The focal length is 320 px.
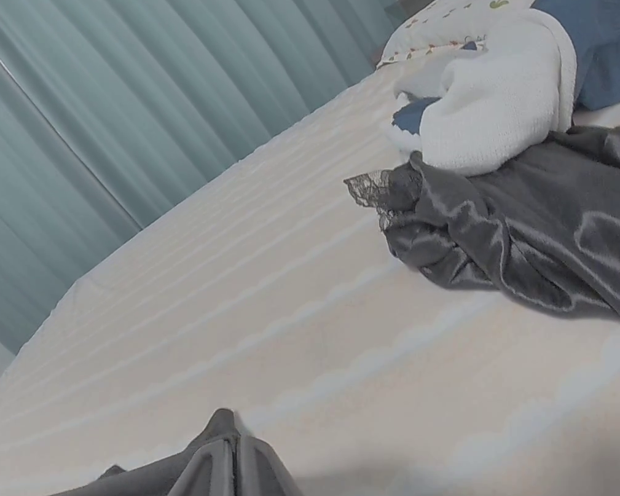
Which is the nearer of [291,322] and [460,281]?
[460,281]

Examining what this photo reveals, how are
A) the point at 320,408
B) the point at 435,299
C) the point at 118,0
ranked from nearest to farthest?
the point at 320,408 → the point at 435,299 → the point at 118,0

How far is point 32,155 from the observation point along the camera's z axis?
117.9 cm

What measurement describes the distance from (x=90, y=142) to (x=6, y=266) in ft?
3.308

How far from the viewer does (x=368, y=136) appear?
52.6 centimetres

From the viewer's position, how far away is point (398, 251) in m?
0.235

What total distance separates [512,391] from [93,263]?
6.114 feet

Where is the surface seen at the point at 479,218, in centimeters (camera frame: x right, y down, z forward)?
(9.9, -1.8, 18.3)

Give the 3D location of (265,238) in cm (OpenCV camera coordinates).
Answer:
(-5.7, -1.3, 41.8)

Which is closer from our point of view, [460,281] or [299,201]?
[460,281]

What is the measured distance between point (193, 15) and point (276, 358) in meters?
1.469

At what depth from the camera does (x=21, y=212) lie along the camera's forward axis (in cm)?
127.0

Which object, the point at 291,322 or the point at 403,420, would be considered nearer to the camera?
the point at 403,420

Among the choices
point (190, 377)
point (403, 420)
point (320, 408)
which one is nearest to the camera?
point (403, 420)

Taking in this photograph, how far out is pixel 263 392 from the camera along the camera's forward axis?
20.8cm

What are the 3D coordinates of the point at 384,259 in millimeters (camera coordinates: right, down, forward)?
(61, 9, 264)

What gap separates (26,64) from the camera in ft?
3.269

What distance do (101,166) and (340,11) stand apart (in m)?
1.311

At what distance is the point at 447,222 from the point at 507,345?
79 mm

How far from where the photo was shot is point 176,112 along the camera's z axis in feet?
4.240

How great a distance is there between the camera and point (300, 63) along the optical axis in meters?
1.330

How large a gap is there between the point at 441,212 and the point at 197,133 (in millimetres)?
1380

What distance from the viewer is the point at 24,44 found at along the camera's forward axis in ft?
3.129
